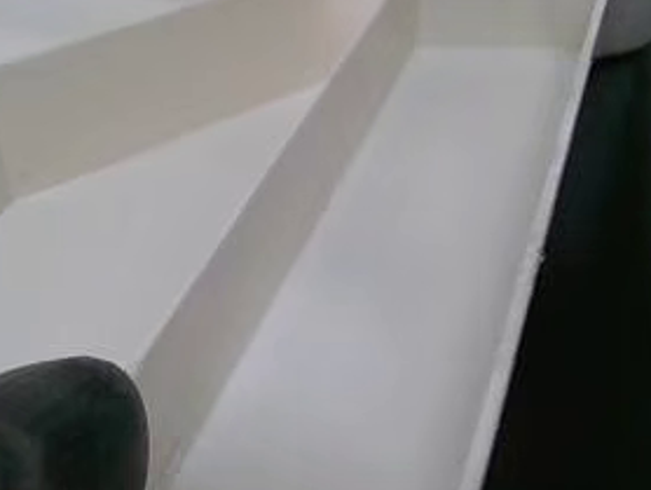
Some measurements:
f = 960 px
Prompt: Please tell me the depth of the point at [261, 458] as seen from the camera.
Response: About 14.7 cm.

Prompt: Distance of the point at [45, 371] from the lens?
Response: About 9.0 cm.

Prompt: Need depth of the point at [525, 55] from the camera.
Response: About 26.8 cm.

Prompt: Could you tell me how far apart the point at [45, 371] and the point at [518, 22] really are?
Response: About 20.6 cm.

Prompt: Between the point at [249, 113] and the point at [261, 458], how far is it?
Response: About 11.4 cm.

